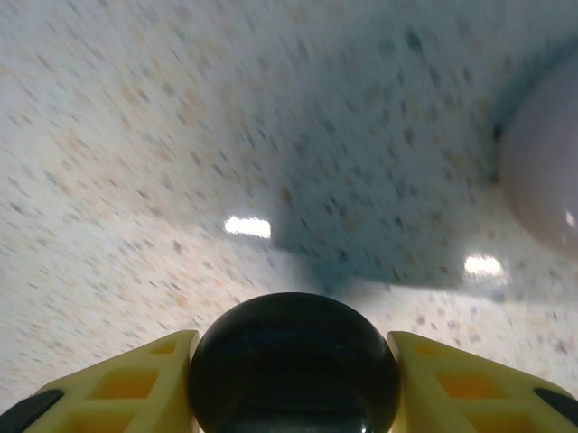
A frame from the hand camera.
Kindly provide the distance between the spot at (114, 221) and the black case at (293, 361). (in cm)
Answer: 9.3
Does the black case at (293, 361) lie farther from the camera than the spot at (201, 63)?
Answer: No.
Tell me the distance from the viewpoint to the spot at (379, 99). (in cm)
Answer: 8.8
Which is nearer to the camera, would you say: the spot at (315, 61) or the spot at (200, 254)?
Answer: spot at (315, 61)
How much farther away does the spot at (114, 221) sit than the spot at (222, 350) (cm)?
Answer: 5.8
